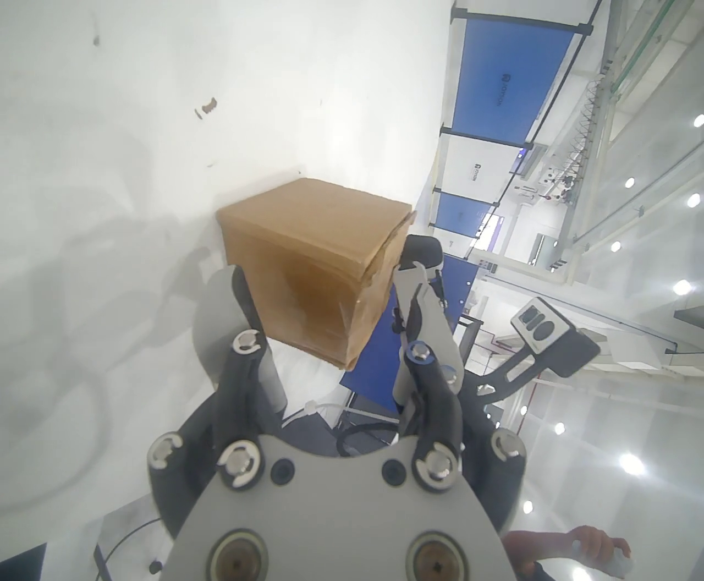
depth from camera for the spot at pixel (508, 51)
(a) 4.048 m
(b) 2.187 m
(b)

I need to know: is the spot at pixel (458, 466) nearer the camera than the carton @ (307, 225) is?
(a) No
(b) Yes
(b)

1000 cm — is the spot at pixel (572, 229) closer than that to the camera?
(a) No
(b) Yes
(b)

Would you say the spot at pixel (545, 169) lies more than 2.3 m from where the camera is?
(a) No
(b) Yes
(b)

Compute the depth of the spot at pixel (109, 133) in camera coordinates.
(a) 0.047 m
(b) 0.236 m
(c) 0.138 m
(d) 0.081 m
(d)

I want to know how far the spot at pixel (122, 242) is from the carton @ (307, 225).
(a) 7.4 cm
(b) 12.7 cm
(a)

